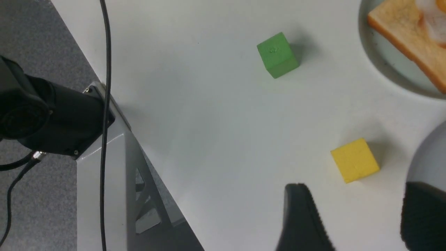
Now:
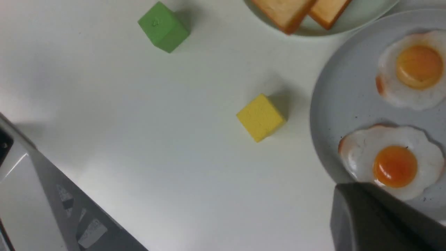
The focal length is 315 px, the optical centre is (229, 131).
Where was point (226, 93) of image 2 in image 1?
[321, 128]
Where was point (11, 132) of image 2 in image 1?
[115, 111]
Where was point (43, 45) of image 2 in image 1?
[163, 45]
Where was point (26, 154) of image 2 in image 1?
[123, 134]
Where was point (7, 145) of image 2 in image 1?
[109, 122]
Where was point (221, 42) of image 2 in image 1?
[328, 79]
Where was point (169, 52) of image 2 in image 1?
[275, 78]
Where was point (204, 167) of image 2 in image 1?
[281, 192]
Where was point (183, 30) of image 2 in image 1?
[296, 61]
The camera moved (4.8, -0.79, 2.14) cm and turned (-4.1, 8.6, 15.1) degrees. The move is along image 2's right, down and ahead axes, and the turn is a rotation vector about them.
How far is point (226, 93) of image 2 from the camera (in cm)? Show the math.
Same point in image 1: (321, 128)
Lens distortion: small
Corrected for the turn = (321, 128) rotated by (4.1, -8.6, -15.1) degrees = (266, 89)
Shift in x = 266 - 226 = 40 px
Pixels from centre = 266 - 229 = 37 px
Depth = (focal length · move right - pixels from centre · move ahead) / shift = (315 · 4.8 - 37 · 2.14) / 40 = (1512 - 79.18) / 40 = 1432.82 / 40 = 35.8 cm
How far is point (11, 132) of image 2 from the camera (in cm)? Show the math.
Same point in image 1: (115, 111)
Lens distortion: small
Corrected for the turn = (115, 111) rotated by (4.1, -8.6, -15.1) degrees = (53, 126)
Shift in x = 53 - 11 = 42 px
Pixels from centre = 53 - 229 = -176 px
Depth = (focal length · move right - pixels from centre · move ahead) / shift = (315 · 4.8 - (-176) · 2.14) / 42 = (1512 - (-376.64)) / 42 = 1888.64 / 42 = 45.0 cm
